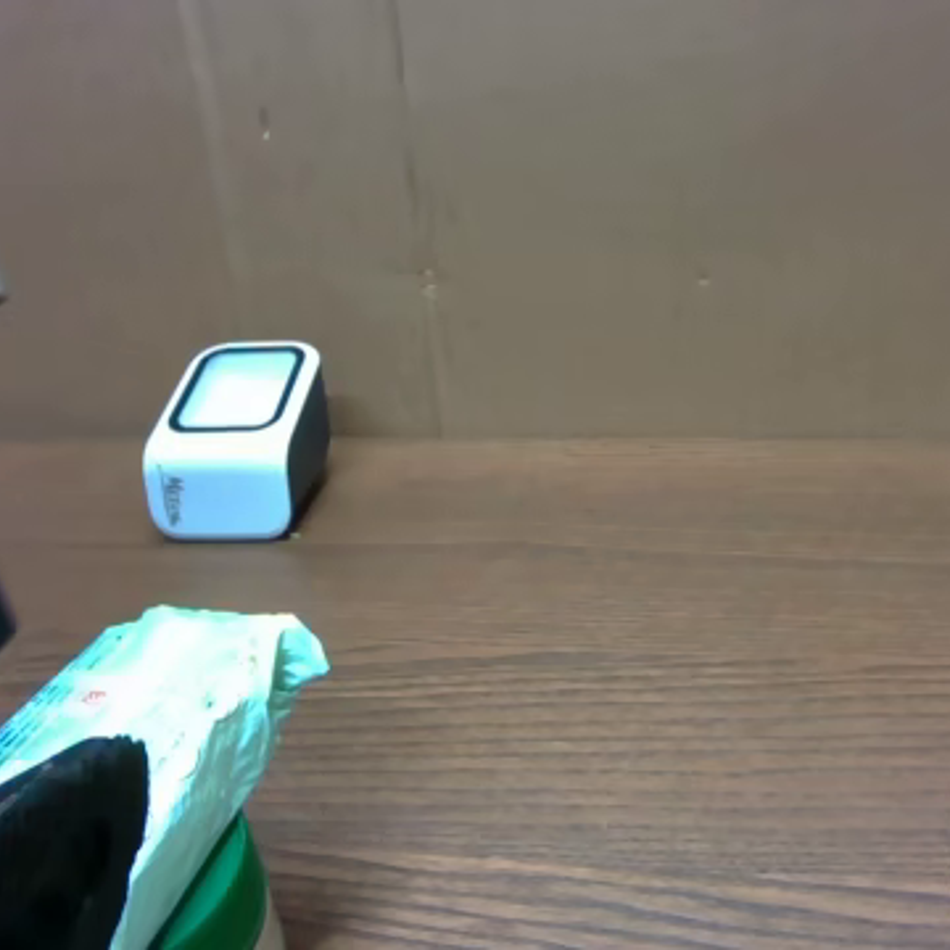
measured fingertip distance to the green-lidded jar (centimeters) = 15.4
